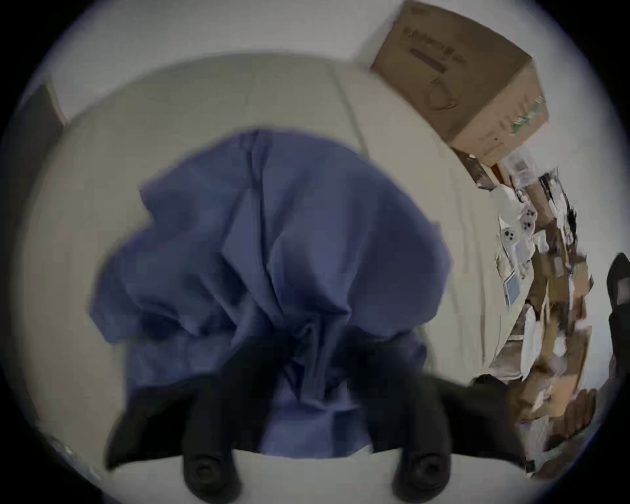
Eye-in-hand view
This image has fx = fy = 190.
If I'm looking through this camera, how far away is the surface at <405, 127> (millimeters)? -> Estimated at 311 millimeters.
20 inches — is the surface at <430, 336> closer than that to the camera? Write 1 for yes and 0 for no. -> 1
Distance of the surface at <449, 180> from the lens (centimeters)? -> It's roughly 30.4 centimeters from the lens.
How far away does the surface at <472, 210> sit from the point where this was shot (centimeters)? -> That's 31.3 centimeters.
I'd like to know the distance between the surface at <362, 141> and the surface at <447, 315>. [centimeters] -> Looks like 28.1 centimeters.
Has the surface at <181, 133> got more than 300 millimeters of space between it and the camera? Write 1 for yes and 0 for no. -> 0
